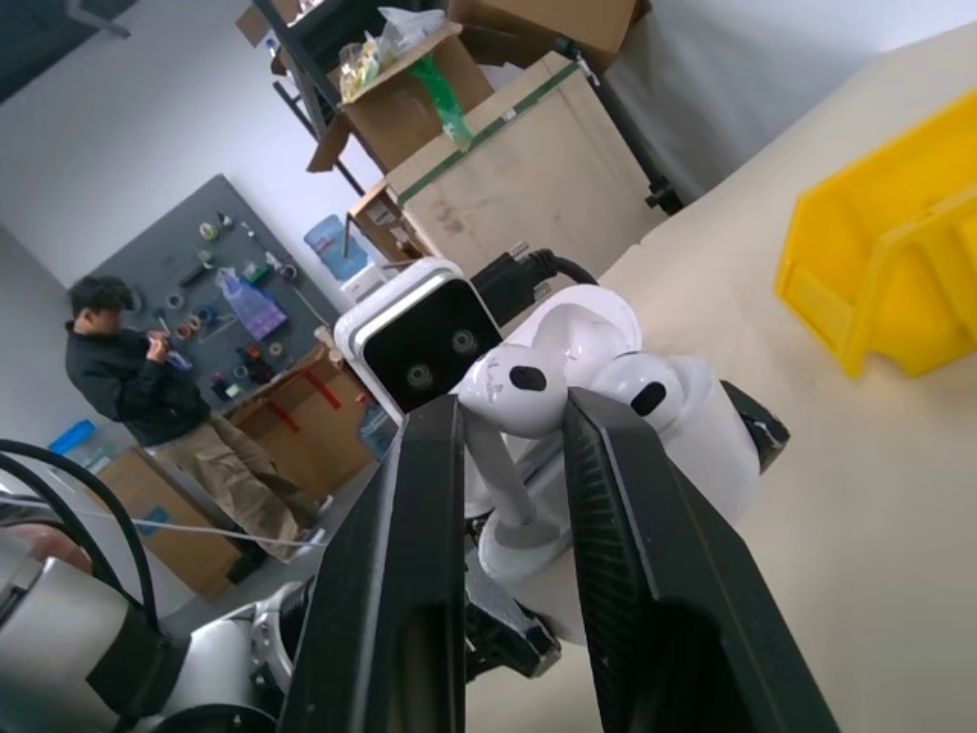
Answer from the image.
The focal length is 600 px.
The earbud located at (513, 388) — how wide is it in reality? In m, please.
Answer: 0.017 metres.
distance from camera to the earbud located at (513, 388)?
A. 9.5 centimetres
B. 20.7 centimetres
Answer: A. 9.5 centimetres
